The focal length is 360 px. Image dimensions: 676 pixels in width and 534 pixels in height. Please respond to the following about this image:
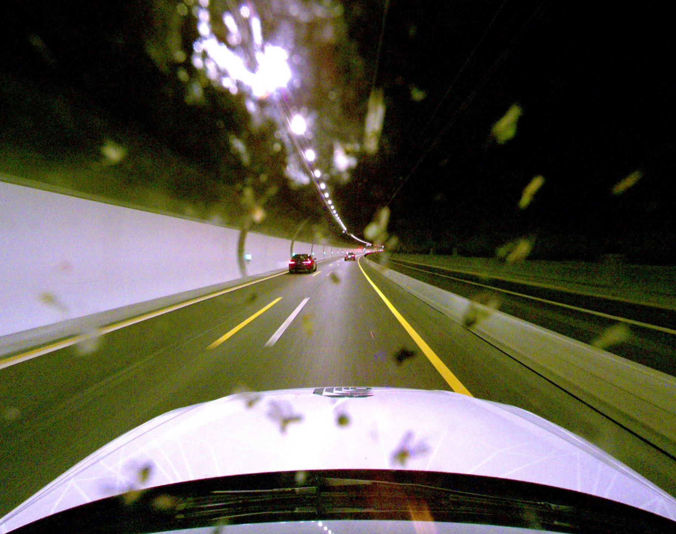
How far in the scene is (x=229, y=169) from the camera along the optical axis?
1611 cm

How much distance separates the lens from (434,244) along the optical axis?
4174cm

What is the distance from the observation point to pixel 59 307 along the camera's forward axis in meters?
8.56

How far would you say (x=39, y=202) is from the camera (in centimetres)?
793

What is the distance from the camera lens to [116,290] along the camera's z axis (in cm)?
1079

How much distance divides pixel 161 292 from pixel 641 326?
13.8m

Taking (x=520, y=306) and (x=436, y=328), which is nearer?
(x=436, y=328)

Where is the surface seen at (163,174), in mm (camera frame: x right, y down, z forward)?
(-5868, -3070, 11938)

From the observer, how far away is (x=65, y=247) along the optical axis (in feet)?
29.2

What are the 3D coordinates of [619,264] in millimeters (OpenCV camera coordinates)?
(10075, -107, 12966)

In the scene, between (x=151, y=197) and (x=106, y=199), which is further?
(x=151, y=197)

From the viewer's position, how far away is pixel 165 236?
45.2 ft

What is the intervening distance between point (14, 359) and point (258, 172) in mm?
14895

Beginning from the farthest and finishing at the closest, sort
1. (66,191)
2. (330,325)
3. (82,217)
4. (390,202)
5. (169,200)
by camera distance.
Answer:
(390,202)
(169,200)
(82,217)
(66,191)
(330,325)

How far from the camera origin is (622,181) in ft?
39.9

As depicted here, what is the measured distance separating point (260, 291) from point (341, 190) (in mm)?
24605

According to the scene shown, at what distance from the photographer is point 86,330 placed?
24.4 feet

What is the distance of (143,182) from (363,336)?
9.01 m

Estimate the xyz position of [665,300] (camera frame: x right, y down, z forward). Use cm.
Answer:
(868, 87, 964)

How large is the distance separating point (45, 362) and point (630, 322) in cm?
1047

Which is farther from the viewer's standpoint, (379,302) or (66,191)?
(379,302)

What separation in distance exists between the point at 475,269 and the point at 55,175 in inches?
948

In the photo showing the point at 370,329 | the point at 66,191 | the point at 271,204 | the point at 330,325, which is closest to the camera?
the point at 370,329
